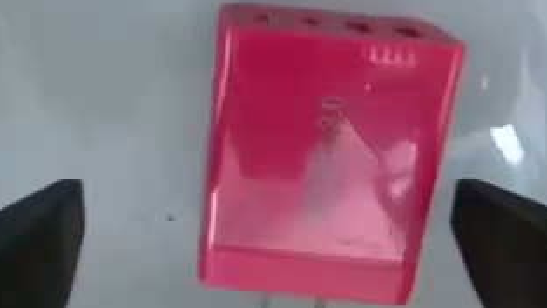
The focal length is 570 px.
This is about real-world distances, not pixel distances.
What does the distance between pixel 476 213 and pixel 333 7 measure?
57mm

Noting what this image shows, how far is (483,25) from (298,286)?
74mm

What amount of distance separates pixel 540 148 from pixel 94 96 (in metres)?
0.112

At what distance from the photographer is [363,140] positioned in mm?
104

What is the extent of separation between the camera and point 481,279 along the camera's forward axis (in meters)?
0.103

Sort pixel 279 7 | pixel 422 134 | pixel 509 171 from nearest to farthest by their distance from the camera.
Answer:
1. pixel 422 134
2. pixel 279 7
3. pixel 509 171

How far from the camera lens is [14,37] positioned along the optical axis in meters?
0.130

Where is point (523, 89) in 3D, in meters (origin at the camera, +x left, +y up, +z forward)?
(-0.060, 0.016, 0.142)

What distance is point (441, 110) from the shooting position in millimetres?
103

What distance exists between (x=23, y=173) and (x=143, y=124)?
36 mm

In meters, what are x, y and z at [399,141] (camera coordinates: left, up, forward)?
(-0.022, 0.002, 0.104)

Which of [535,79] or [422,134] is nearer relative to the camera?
[422,134]

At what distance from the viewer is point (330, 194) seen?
0.352 ft

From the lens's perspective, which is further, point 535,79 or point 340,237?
point 535,79

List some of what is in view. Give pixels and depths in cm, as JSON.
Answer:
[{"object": "red charger", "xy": [330, 152], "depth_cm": 10.4}]

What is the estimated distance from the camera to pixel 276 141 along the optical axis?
0.339ft

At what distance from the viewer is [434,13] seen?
133mm

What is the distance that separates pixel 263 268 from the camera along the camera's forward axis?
11.3 cm
